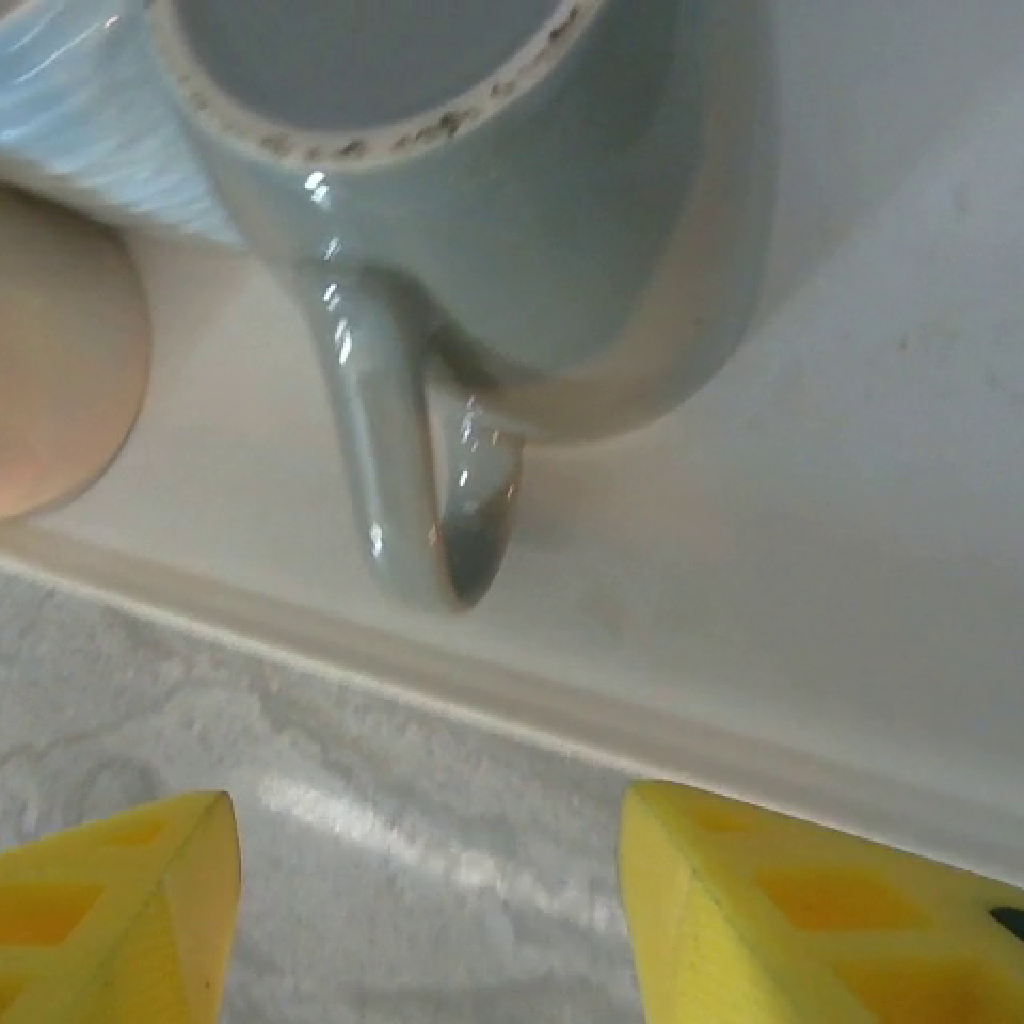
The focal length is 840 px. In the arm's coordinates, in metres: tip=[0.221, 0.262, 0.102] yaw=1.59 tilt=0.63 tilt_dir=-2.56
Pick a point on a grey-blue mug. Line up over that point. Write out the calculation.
Grey-blue mug: at (438, 171)
Where the gripper would land: (568, 717)
Error right in the picture ≈ 0.009 m, ignoring height (the point only appears left of the landing spot because of the viewpoint)
Error up in the picture ≈ 0.065 m
Picture right, in the arm's axes = (cos(yaw), sin(yaw)) = (cos(1.59), sin(1.59)) = (-0.019, 1.000)
Picture up, in the arm's axes = (-sin(yaw), cos(yaw)) = (-1.000, -0.019)
Move = error right × picture right + error up × picture up = 0.009 × (-0.019, 1.000) + 0.065 × (-1.000, -0.019) = (-0.065, 0.008) m
New position = tip + move = (0.221, 0.262) + (-0.065, 0.008) = (0.156, 0.270) m
Length of the move = √((-0.065)² + 0.008²) = 0.065 m
Already lined up (within 0.02 m)? 0.065 ≥ 0.02, so no
